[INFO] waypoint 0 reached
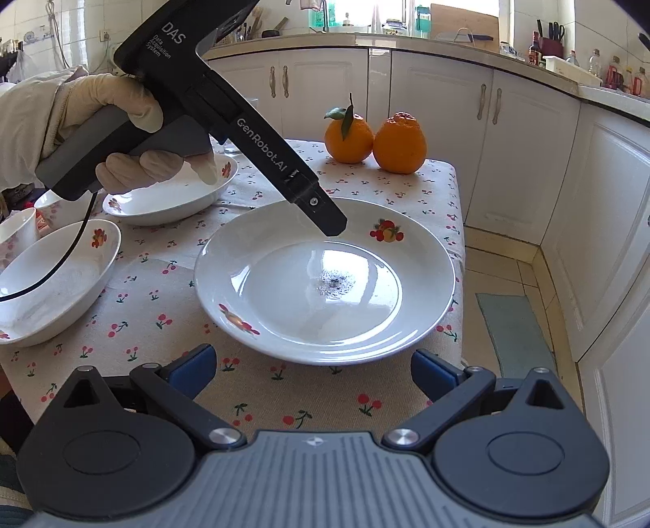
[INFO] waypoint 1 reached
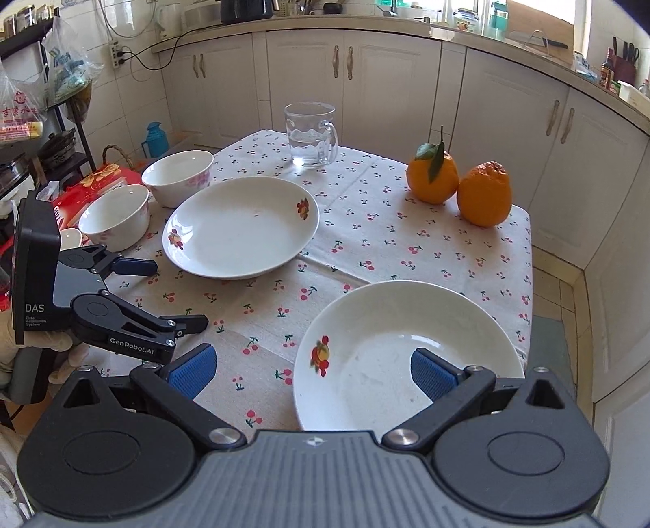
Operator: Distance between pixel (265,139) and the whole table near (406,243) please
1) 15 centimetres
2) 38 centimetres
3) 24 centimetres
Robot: 2)
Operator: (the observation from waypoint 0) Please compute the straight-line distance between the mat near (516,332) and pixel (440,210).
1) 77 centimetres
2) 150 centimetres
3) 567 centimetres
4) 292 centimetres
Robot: 1)
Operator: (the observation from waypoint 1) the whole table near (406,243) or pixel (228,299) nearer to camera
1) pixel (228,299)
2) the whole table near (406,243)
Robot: 1)
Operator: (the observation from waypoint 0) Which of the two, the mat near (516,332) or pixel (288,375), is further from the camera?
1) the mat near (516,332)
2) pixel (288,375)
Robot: 1)
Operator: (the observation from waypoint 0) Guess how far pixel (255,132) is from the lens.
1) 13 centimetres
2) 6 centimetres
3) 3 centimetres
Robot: 1)
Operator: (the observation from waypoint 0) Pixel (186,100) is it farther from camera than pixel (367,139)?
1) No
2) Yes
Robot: 1)
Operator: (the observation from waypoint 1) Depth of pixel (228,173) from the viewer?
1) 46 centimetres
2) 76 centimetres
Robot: 1)
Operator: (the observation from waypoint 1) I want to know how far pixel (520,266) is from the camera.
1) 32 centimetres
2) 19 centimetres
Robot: 1)
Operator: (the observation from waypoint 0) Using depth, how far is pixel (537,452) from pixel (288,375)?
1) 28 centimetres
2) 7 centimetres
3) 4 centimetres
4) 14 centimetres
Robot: 4)
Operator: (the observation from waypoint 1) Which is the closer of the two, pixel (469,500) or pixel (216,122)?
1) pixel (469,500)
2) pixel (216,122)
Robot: 1)
